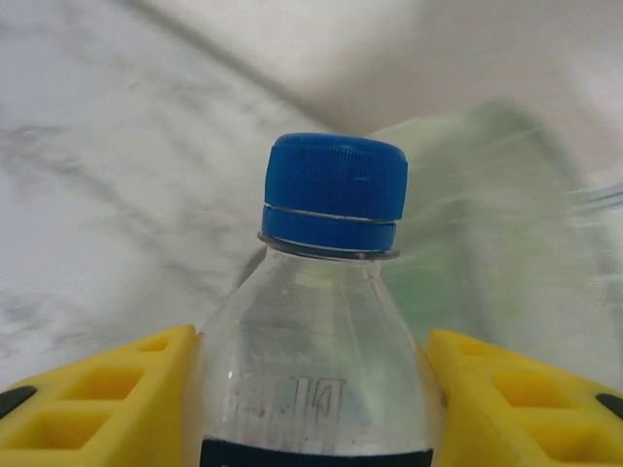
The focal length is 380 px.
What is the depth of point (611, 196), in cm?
73.0
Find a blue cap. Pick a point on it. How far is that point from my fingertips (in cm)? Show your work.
Where the fingertips would meet: pixel (314, 350), depth ≈ 9.5 cm
Blue cap: pixel (336, 189), depth ≈ 7.8 cm
Forward = object depth - fingertip depth = 7.8 - 9.5 = -1.7 cm
Right of the fingertips ≈ 0.4 cm
Down from the fingertips ≈ -3.8 cm
Distance = √(forward² + right² + down²) = √((-1.7)² + 0.4² + (-3.8)²) = 4.2 cm
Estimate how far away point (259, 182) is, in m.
0.47
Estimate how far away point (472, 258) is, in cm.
41.7
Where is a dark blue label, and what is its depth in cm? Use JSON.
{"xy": [217, 452], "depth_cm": 7.1}
